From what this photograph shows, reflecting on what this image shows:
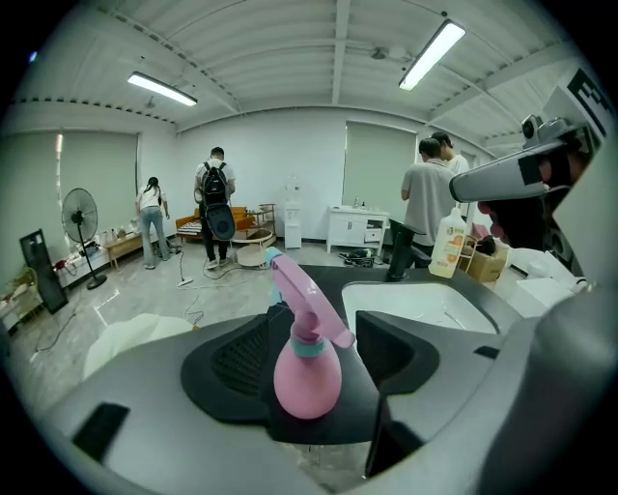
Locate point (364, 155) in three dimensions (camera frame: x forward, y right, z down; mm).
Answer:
(2415, 1023, -1734)

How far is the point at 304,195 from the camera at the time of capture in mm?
2715

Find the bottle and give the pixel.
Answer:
(307, 372)

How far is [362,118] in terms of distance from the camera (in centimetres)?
213.7

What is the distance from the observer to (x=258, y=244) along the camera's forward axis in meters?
2.155

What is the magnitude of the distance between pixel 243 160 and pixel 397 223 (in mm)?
3155

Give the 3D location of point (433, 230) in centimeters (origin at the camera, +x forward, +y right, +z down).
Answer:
(94.3, 96.1, -12.3)

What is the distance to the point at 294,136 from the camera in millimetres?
2344

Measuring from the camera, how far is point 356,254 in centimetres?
214.9

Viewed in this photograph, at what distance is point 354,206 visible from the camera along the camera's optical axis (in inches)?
106.31

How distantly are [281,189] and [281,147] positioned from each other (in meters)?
0.826

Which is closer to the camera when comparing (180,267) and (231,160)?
(180,267)

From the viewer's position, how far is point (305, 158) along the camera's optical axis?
247.9 centimetres

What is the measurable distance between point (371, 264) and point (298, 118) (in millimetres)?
2901

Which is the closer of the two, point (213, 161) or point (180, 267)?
point (213, 161)

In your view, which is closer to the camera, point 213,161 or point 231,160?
point 213,161

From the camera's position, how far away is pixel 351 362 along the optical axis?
206mm

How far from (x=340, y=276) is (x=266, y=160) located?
287.1 cm
